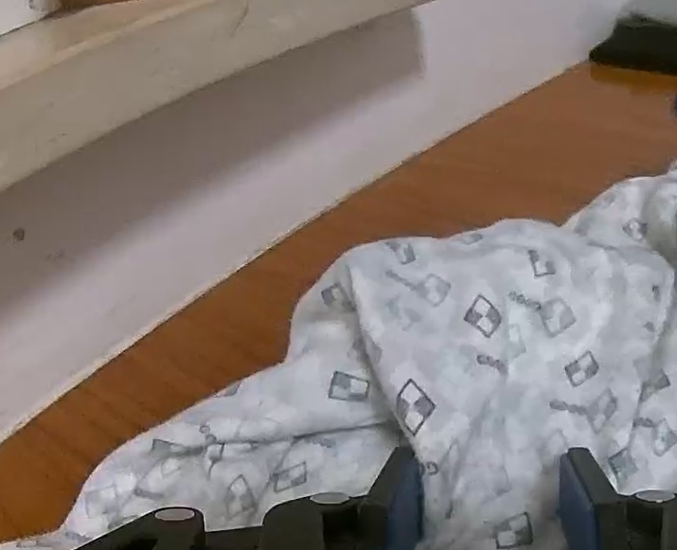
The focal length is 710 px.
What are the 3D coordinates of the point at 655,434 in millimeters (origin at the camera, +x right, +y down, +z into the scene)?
(78, 40, 162)

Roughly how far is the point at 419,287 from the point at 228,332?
0.10 m

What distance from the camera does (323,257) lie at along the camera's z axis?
28.8cm

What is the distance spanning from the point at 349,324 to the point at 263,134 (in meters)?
0.13

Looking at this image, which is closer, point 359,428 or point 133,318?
point 359,428

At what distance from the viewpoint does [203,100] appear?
26.1 cm

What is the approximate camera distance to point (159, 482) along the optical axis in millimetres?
178

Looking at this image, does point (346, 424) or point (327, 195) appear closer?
point (346, 424)

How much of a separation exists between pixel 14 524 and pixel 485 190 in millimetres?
236

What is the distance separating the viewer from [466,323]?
176mm

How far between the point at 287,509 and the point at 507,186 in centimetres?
24.1

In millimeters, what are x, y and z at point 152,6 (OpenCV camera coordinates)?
(-66, -89, 224)

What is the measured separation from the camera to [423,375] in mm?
163

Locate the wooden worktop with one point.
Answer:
[326, 257]

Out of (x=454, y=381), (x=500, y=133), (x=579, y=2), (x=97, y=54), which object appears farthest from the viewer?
(x=579, y=2)

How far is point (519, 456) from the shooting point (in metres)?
0.15

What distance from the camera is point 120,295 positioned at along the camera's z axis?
9.98 inches

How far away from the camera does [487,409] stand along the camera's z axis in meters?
0.16
